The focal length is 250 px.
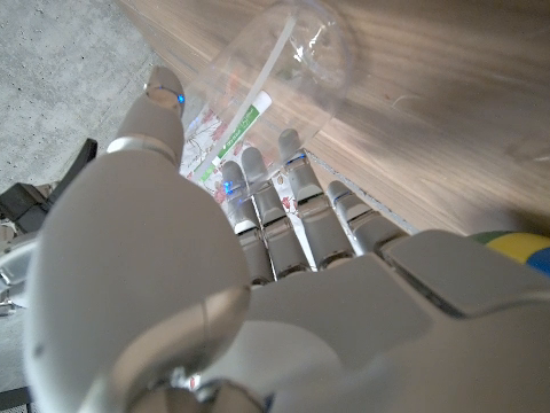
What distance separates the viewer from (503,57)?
0.304ft

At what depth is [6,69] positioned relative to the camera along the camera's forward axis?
0.514 m

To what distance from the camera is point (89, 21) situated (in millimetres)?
573

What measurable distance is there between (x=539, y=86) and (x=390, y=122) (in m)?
0.071

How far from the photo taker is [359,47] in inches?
5.22

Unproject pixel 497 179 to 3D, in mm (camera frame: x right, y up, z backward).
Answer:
(103, 11, -136)

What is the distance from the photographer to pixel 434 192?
18.7 centimetres

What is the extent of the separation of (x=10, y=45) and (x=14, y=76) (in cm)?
6.1

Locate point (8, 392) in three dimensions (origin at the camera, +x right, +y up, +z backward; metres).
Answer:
(-1.255, -0.808, -1.025)

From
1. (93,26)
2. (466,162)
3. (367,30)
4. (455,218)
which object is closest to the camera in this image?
(367,30)

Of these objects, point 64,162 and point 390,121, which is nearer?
point 390,121

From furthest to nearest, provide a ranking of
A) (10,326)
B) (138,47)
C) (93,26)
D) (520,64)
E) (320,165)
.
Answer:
(10,326), (138,47), (93,26), (320,165), (520,64)

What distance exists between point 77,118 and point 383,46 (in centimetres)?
83.2

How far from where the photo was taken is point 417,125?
147mm

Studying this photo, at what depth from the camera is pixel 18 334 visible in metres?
0.912

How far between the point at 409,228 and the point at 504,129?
0.593 feet

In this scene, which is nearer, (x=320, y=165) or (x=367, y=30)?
(x=367, y=30)

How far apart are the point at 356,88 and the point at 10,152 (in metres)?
0.873

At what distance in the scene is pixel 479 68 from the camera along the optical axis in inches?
3.96

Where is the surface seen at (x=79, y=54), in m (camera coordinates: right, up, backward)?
(-0.495, 0.353, -0.592)

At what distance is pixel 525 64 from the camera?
9.0cm

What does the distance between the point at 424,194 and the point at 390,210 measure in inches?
3.16

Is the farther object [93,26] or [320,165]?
[93,26]
